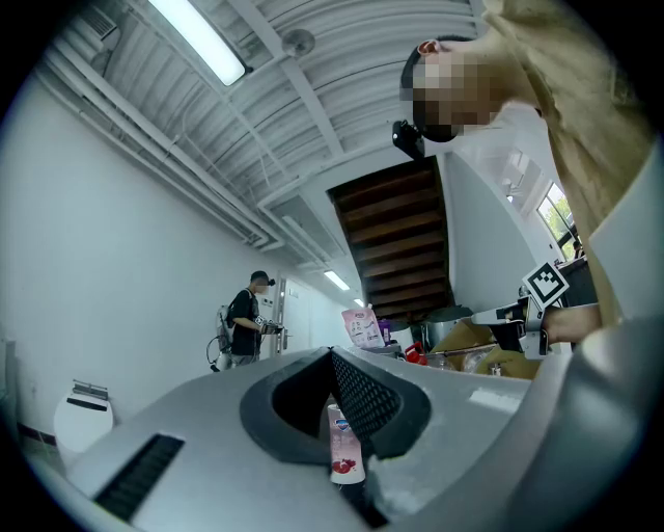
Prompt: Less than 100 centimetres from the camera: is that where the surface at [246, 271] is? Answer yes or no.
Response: No

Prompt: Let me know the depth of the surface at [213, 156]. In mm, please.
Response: 1286 millimetres

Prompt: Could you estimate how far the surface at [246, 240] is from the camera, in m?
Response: 2.032 metres

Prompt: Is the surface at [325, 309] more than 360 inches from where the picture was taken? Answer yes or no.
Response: No

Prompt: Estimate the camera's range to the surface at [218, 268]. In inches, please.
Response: 66.1 inches

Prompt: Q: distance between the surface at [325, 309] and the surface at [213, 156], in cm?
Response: 356.6 centimetres

